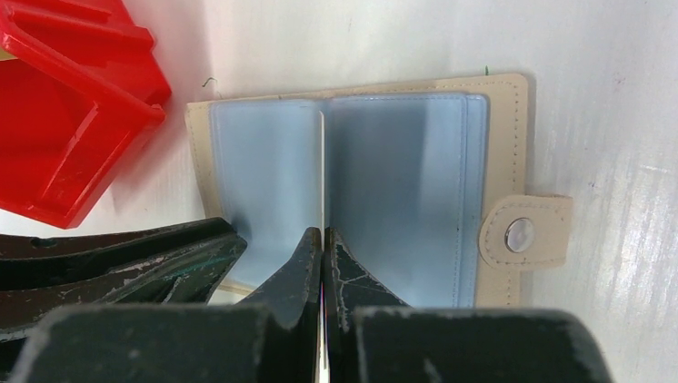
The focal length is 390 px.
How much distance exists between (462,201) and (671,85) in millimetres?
68

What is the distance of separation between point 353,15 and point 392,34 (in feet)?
0.063

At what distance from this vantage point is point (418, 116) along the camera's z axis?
14.5 centimetres

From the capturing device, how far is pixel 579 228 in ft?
0.434

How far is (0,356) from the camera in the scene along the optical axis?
0.119 metres

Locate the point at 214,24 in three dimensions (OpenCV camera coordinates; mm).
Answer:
(-63, -85, 196)

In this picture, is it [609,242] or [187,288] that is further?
[187,288]

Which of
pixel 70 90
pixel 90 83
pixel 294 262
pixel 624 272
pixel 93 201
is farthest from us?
pixel 70 90

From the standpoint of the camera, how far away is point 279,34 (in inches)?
7.03

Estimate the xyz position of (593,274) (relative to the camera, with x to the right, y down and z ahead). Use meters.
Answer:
(0.085, 0.028, 0.132)

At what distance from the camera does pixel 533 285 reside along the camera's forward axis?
14.2cm

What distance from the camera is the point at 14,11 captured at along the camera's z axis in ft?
0.509

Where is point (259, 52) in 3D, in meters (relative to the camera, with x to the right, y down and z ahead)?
(-0.038, -0.066, 0.185)

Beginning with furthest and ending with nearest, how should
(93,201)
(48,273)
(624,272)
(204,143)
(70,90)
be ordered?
1. (70,90)
2. (93,201)
3. (204,143)
4. (48,273)
5. (624,272)

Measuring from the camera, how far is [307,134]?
16.8 cm

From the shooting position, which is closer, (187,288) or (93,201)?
(187,288)

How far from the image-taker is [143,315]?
0.034m

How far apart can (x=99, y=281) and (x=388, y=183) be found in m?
0.117

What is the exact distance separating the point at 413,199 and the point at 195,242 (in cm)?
10.4

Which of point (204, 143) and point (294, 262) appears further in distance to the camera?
point (204, 143)

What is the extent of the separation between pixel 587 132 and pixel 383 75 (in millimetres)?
74

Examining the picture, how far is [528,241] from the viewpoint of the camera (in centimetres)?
13.8

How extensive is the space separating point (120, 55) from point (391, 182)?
0.517ft
